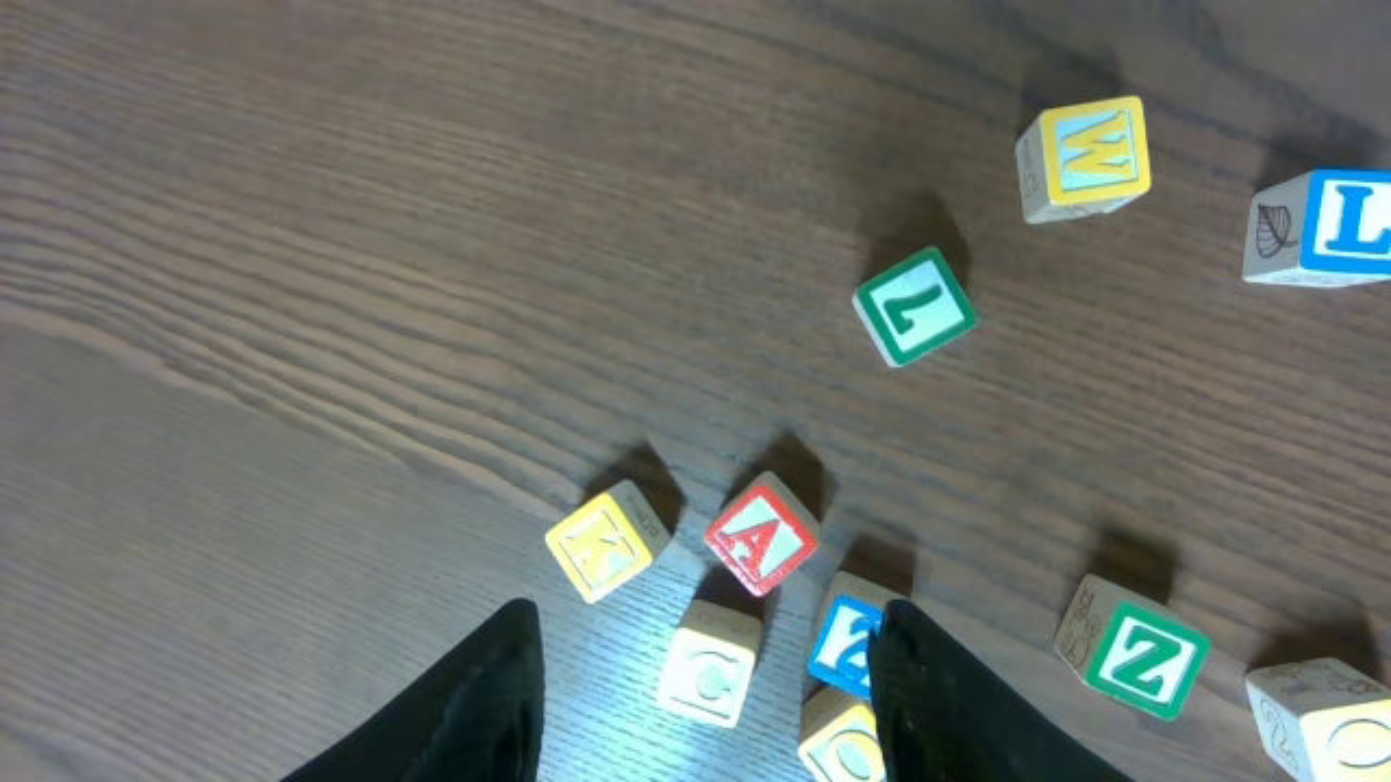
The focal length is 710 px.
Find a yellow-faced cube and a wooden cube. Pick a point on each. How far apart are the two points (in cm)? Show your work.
Yellow-faced cube: at (605, 541), depth ≈ 24.9 cm
Wooden cube: at (703, 691), depth ≈ 24.5 cm
Difference in the image plane ≈ 6.2 cm
Depth difference = 24.9 - 24.5 = 0.4 cm
Total distance = √(difference in the image plane² + depth difference²) = √(6.2² + 0.4²) = 6.2 cm
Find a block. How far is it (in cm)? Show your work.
Position in the image: (1126, 644)
Edge pixels: (1108, 693), (1154, 601)
Size in pixels = √((1154 - 1108)² + (693 - 601)²) = 103 px
Actual size ≈ 3.2 cm
Depth = focal length · actual size / size in pixels = 710 · 3.2 / 103 = 22.1 cm
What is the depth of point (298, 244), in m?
0.30
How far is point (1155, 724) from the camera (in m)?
0.25
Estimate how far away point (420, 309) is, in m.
0.29
